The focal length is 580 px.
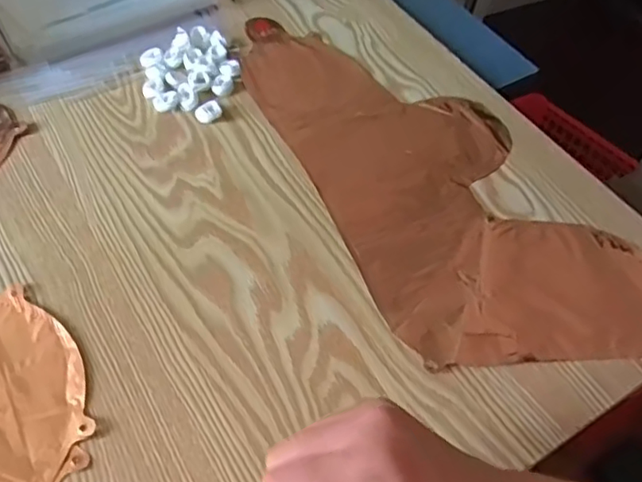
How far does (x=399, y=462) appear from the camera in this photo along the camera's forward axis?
21.8 centimetres

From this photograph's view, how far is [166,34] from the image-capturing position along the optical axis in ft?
1.861

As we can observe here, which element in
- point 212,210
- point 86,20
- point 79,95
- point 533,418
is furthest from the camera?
point 86,20

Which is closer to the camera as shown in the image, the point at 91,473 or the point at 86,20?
the point at 91,473

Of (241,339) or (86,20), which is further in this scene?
(86,20)

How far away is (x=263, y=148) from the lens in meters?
0.505

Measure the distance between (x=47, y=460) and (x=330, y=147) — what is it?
1.077 feet

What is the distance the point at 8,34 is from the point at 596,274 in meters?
0.570

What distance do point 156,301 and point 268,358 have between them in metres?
0.091

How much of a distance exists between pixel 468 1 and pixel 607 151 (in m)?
0.555

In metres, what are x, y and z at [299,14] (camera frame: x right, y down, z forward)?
(-0.023, -0.245, 0.626)

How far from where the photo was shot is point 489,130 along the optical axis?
554 millimetres

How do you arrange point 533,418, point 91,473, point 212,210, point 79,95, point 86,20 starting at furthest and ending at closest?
point 86,20
point 79,95
point 212,210
point 533,418
point 91,473

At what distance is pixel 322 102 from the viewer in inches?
21.55

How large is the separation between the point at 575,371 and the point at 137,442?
299 mm

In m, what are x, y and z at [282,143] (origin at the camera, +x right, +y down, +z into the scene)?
(-0.034, -0.086, 0.511)

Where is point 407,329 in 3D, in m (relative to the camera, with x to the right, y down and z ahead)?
(0.061, 0.063, 0.424)

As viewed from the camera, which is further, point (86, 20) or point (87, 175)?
point (86, 20)

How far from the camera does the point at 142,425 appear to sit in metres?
0.355

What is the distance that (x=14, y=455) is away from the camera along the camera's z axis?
13.13 inches

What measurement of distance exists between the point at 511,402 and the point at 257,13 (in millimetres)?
453

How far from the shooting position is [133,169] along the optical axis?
1.548 feet

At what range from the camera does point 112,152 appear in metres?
0.479
